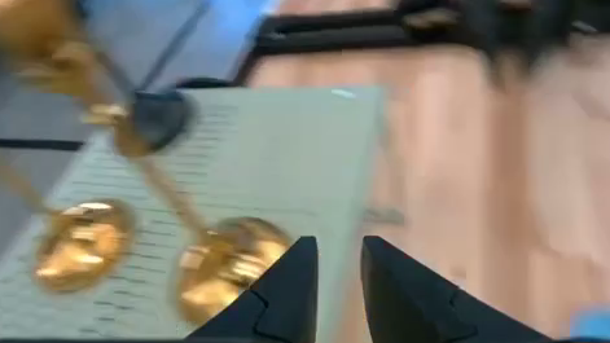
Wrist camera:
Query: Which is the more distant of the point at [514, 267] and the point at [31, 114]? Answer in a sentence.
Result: That's the point at [31, 114].
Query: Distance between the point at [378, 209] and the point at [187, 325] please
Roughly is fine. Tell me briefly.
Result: Estimated: 25 centimeters.
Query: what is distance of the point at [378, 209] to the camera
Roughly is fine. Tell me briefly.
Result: Somewhere near 41 centimeters.
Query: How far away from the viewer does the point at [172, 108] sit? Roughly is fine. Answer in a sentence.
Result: That's 32 centimeters.
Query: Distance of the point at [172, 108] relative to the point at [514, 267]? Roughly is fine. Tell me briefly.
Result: Looks like 30 centimeters.
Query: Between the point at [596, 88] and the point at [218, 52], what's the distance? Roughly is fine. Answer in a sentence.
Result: It's about 235 centimeters.
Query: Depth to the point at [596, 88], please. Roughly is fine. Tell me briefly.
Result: Estimated at 44 centimeters.
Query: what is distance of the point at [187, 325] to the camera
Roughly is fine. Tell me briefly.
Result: About 21 centimeters.
